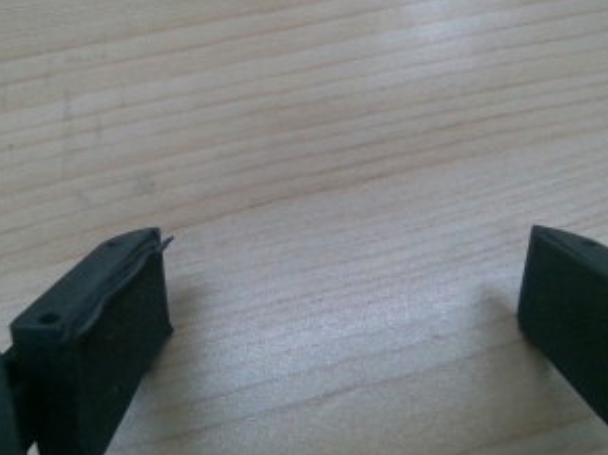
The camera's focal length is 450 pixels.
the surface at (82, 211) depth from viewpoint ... 119mm.
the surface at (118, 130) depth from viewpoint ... 130mm.
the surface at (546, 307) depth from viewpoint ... 85mm.
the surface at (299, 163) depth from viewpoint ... 126mm.
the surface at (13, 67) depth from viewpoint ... 141mm.
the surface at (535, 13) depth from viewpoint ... 153mm.
